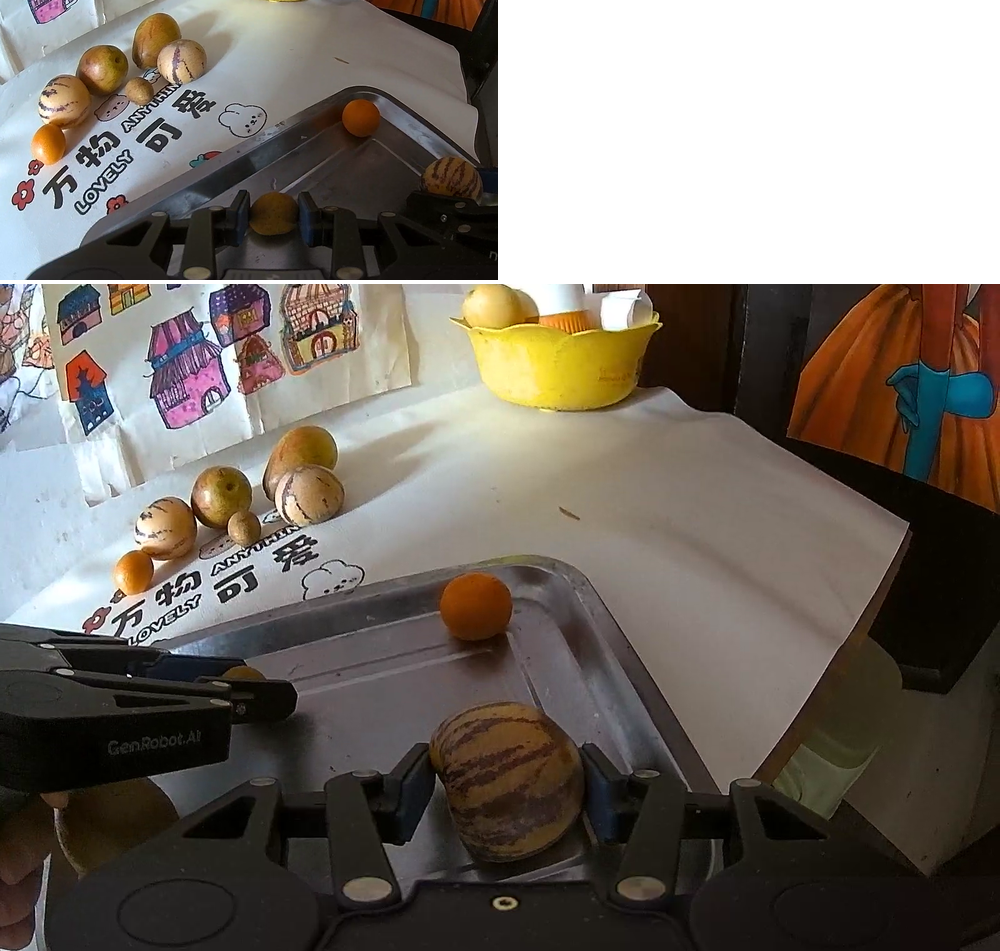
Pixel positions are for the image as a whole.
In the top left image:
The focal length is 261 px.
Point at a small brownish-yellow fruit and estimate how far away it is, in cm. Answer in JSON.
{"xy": [274, 213], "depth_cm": 13.6}
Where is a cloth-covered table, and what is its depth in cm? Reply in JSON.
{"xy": [306, 40], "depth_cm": 33.4}
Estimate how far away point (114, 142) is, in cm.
19.4
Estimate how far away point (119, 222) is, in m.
0.136
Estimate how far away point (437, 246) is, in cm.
6.4
